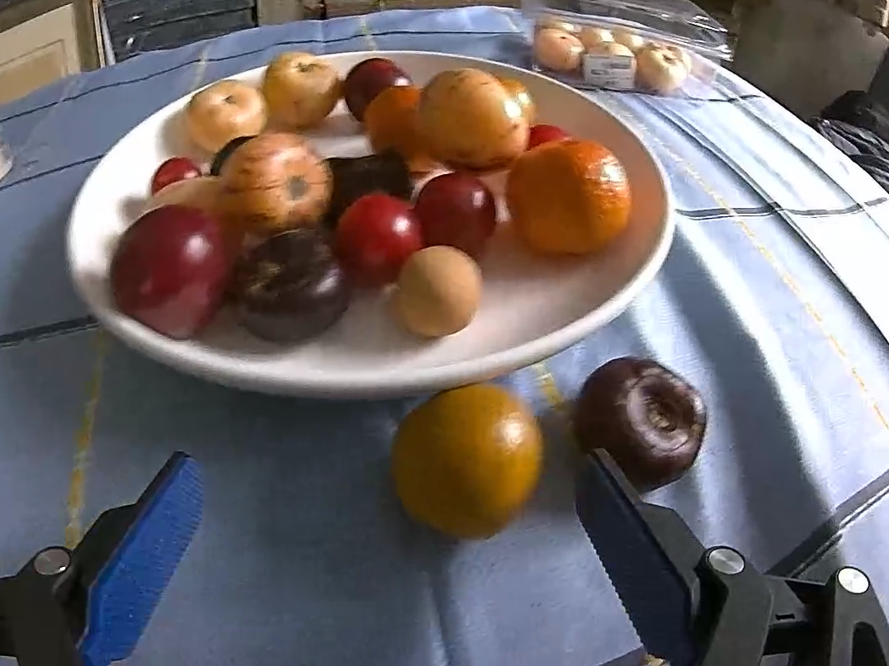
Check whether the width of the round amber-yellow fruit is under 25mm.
nope
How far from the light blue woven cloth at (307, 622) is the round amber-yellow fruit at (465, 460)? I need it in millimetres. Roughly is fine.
My estimate is 59mm.
